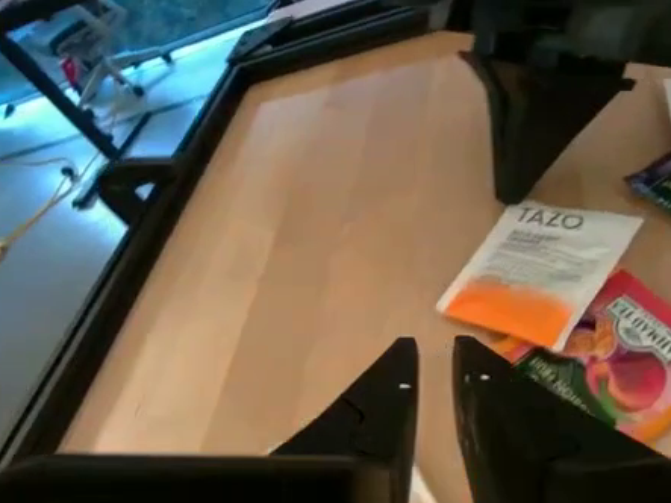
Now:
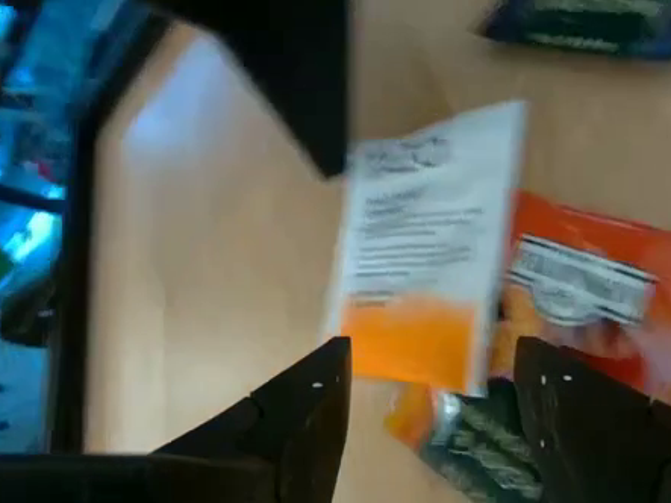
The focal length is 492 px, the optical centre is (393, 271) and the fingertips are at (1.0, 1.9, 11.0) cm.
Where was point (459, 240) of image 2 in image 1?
[574, 271]
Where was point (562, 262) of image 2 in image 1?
[640, 316]
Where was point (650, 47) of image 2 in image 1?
out of view
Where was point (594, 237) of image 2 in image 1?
[662, 312]
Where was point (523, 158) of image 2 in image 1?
[630, 255]
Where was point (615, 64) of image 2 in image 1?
out of view
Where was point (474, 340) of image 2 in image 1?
[566, 328]
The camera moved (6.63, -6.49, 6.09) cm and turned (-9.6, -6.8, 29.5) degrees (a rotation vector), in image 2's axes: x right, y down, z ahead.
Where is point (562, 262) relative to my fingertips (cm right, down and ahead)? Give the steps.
Match in image 1: (640, 316)
Lens distortion: small
With the camera's turn undone = (640, 316) rotated by (9.6, 6.8, -29.5) degrees = (689, 82)
Parallax in y = 82 − 262 = -180 px
Pixels from centre = 82 − 271 = -189 px
Depth = (focal length × move down − pixels from centre × move ahead) / parallax = (492 × (-6.49) − (-189) × 6.09) / (-180) = (-3193.08 − (-1151.01)) / (-180) = -2042.07 / (-180) = 11.3 cm
Right of the camera = (x − centre x) × depth / focal length = (562 − 393) × 11.3 / 492 = 3.9 cm
Down from the camera = (y − centre y) × depth / focal length = (262 − 271) × 11.3 / 492 = -0.2 cm
Offset = (right, down, depth) − fingertips = (3.9, -0.2, 11.3) − (1.0, 1.9, 11.0) = (2.9, -2.1, 0.3) cm
Between the fingers? no
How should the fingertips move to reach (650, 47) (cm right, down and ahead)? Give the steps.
Match in image 1: out of view, so can't triangulate
Depth ≈ 11.4 cm
Right of the camera = (x − centre x) × depth / focal length = (650 − 393) × 11.4 / 492 = 6.0 cm
Down from the camera = (y − centre y) × depth / focal length = (47 − 271) × 11.4 / 492 = -5.2 cm
Offset = (right, down, depth) − fingertips = (6.0, -5.2, 11.4) − (1.0, 1.9, 11.0) = (5.0, -7.1, 0.4) cm
Between the fingers? no
